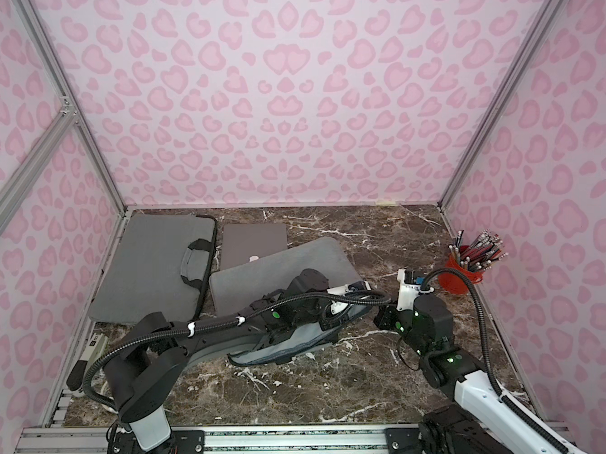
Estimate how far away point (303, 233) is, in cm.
115.4
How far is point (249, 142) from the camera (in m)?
1.081
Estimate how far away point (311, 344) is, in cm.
83.2
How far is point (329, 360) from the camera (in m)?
0.880
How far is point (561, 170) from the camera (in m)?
0.795
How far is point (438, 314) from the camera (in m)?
0.618
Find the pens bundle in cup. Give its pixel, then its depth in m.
(476, 255), 0.922 m
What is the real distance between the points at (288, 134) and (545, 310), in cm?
83.0
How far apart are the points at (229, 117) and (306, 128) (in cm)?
23.6
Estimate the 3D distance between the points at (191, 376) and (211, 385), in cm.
5.8
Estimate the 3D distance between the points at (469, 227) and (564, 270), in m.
0.375
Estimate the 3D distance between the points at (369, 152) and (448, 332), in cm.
66.5
